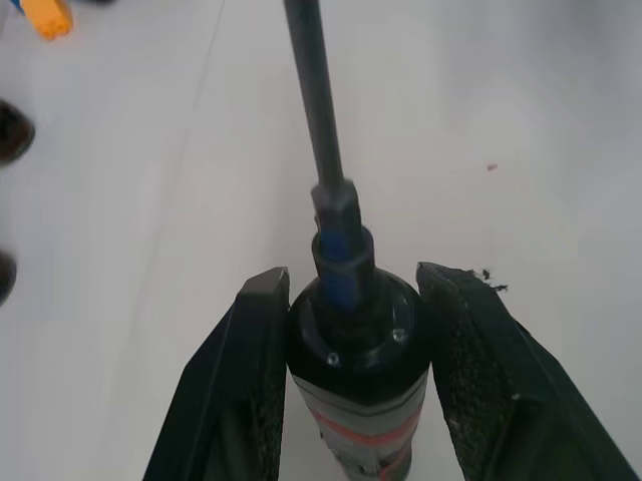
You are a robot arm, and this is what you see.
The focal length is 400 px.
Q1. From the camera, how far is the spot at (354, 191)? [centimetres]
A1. I'd estimate 6.6cm.

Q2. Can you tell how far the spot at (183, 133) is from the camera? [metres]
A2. 0.307m from the camera.

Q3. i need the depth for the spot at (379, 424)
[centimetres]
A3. That's 8.4cm.

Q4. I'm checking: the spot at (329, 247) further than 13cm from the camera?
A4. No

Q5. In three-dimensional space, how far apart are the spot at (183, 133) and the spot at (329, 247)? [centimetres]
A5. 27.6cm or so.

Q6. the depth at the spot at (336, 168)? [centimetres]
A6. Roughly 6.5cm from the viewpoint.

